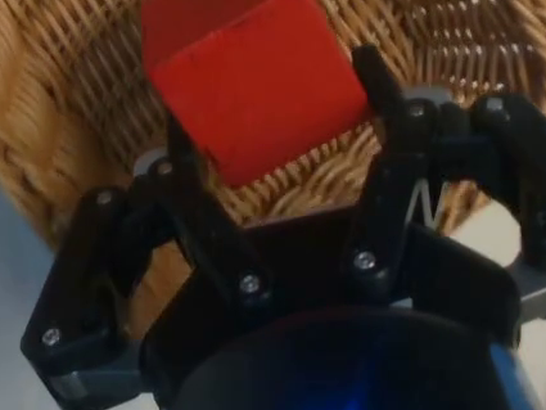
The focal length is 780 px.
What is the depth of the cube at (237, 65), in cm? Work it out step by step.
True span ≈ 4.3 cm
Edge pixels: (166, 104), (325, 18)
Span in the image = √((325 − 166)² + (104 − 18)²) = 181 px
Distance from the camera = focal length × true span / span in the image = 780 × 4.3 / 181 = 18.5 cm
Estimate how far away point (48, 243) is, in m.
0.253
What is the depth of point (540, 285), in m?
0.148
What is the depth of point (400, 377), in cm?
11.0
